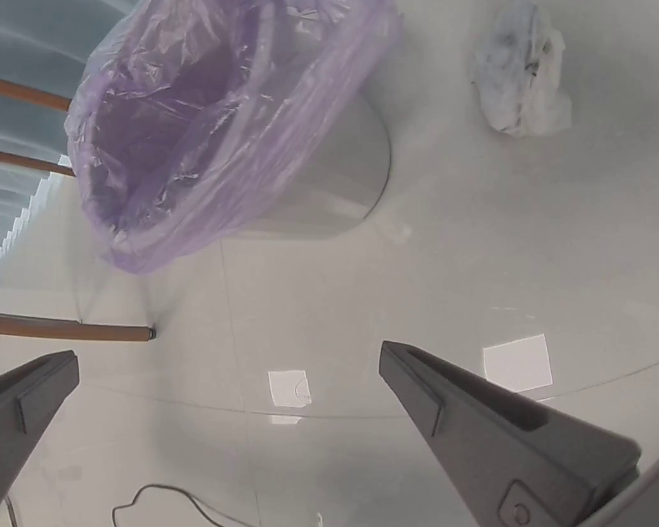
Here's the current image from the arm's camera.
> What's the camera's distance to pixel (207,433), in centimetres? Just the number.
44.8
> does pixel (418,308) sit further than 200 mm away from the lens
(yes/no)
yes
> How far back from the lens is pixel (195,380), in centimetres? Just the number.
46.7
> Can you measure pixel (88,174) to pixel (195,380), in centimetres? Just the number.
35.9
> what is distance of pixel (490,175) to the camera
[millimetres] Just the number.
291
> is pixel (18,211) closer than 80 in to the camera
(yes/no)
yes
